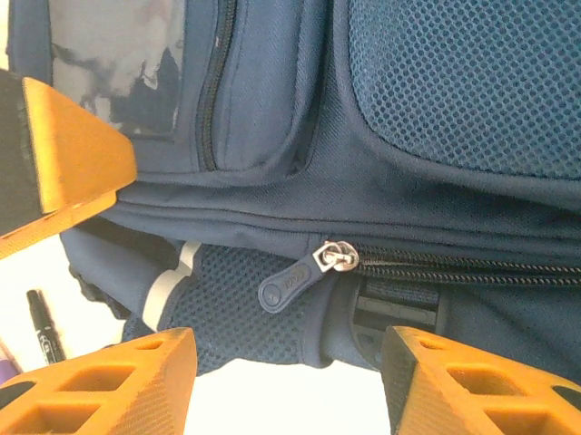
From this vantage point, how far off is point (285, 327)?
Approximately 129 mm.
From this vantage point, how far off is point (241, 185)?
Approximately 130 mm.
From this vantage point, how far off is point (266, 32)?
Approximately 119 mm.
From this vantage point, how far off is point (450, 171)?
Approximately 92 mm.
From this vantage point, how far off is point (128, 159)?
Approximately 123 mm.
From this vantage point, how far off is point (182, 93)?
Approximately 143 mm.
